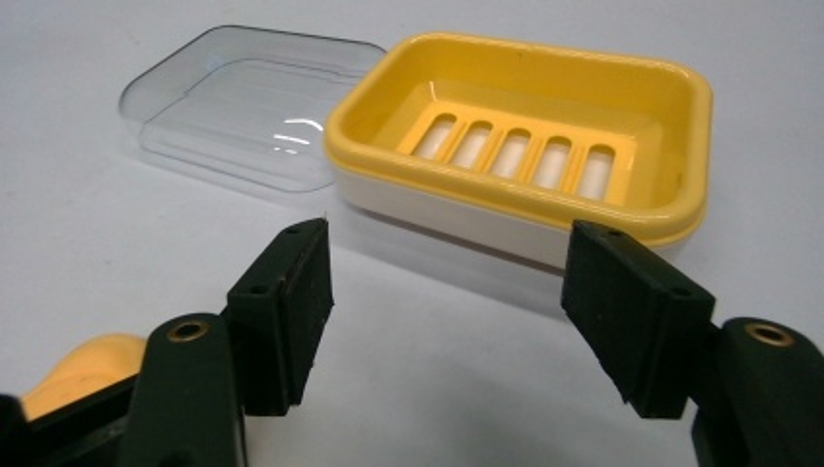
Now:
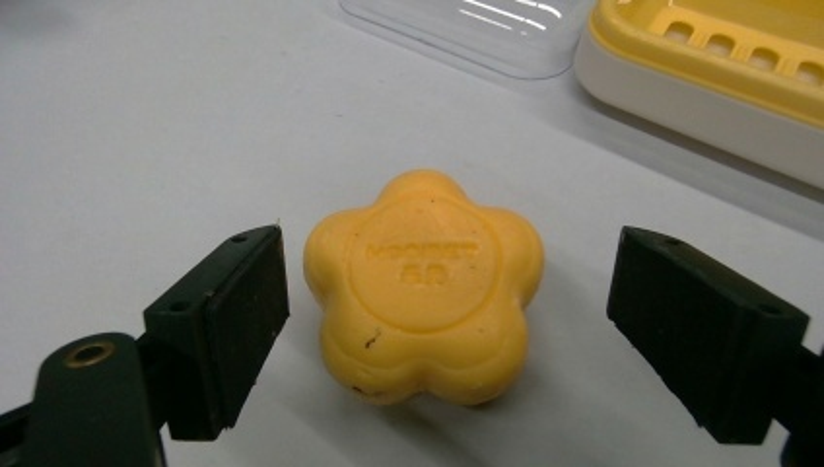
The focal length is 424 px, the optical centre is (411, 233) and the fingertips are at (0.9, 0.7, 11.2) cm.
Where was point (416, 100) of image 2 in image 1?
[189, 233]
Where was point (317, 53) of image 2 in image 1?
[103, 197]
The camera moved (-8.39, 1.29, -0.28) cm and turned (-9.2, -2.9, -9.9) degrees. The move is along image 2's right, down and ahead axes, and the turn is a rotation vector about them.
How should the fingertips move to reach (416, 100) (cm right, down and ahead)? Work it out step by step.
In image 1: (189, 233)
Lens distortion: small
Corrected for the turn = (189, 233) rotated by (9.2, 2.9, 9.9) degrees = (221, 129)
Disparity in x = 221 - 416 = -195 px
Pixels from centre = 221 - 411 = -190 px
Depth = (focal length * move right - pixels from centre * move ahead) / disparity = (424 * (-8.39) - (-190) * (-0.28)) / (-195) = (-3557.36 - 53.2) / (-195) = -3610.56 / (-195) = 18.5 cm
Right of the camera = (x - centre x) * depth / focal length = (416 - 411) * 18.5 / 424 = 0.2 cm
Down from the camera = (y - centre y) * depth / focal length = (100 - 233) * 18.5 / 424 = -5.8 cm
Offset = (right, down, depth) - fingertips = (0.2, -5.8, 18.5) - (0.9, 0.7, 11.2) = (-0.7, -6.5, 7.3) cm
Would the fingertips close on that exact spot? no
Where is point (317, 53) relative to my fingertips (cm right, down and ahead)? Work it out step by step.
In image 1: (103, 197)
Lens distortion: small
Corrected for the turn = (103, 197) rotated by (9.2, 2.9, 9.9) degrees = (141, 78)
Disparity in x = 141 - 317 = -176 px
Pixels from centre = 141 - 411 = -270 px
Depth = (focal length * move right - pixels from centre * move ahead) / disparity = (424 * (-8.39) - (-270) * (-0.28)) / (-176) = (-3557.36 - 75.6) / (-176) = -3632.96 / (-176) = 20.6 cm
Right of the camera = (x - centre x) * depth / focal length = (317 - 411) * 20.6 / 424 = -4.6 cm
Down from the camera = (y - centre y) * depth / focal length = (53 - 233) * 20.6 / 424 = -8.7 cm
Offset = (right, down, depth) - fingertips = (-4.6, -8.7, 20.6) - (0.9, 0.7, 11.2) = (-5.5, -9.4, 9.4) cm
Would the fingertips close on that exact spot? no
